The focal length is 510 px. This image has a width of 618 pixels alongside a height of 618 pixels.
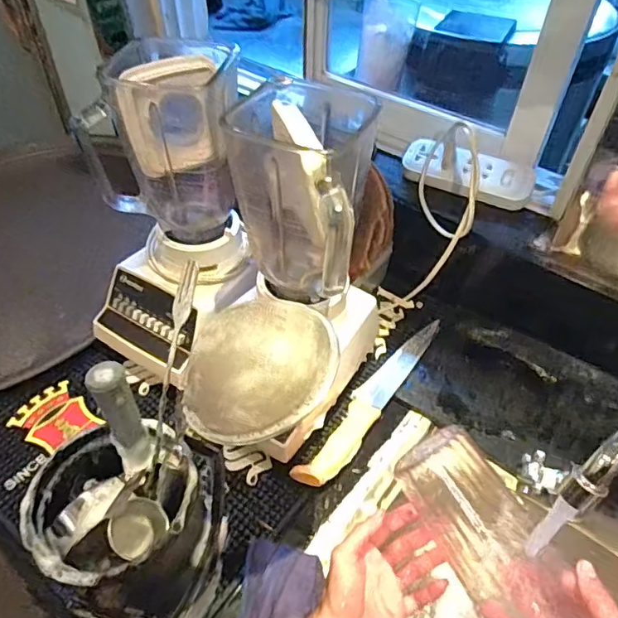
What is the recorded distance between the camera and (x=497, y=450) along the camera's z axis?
608 millimetres

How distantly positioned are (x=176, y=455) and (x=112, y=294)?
330 millimetres

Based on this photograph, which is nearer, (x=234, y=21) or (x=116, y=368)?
(x=116, y=368)

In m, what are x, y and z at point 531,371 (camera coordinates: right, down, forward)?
(0.299, 0.084, 0.687)

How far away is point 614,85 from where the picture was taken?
1.739 ft

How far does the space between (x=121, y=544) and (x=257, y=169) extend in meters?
0.33

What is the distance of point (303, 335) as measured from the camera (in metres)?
0.37

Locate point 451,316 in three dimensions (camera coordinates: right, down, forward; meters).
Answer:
(0.210, 0.010, 0.757)

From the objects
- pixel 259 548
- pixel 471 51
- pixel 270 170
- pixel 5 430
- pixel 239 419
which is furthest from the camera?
pixel 471 51

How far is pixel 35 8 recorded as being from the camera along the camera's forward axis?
1092 millimetres

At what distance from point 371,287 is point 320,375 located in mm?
433

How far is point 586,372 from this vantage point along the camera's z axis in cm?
68.0

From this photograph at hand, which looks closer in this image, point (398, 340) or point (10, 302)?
point (398, 340)

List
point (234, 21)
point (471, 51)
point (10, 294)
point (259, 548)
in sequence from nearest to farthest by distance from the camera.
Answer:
1. point (259, 548)
2. point (471, 51)
3. point (234, 21)
4. point (10, 294)

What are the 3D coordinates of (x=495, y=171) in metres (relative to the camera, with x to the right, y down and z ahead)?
(0.251, -0.184, 0.687)

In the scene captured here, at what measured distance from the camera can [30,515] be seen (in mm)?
388

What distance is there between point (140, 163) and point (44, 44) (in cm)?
86.0

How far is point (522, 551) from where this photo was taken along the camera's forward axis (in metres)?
0.39

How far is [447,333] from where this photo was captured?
0.73m

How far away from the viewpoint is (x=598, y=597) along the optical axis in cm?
37.8

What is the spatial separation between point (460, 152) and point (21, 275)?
1129mm

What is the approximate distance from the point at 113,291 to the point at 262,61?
64.2cm
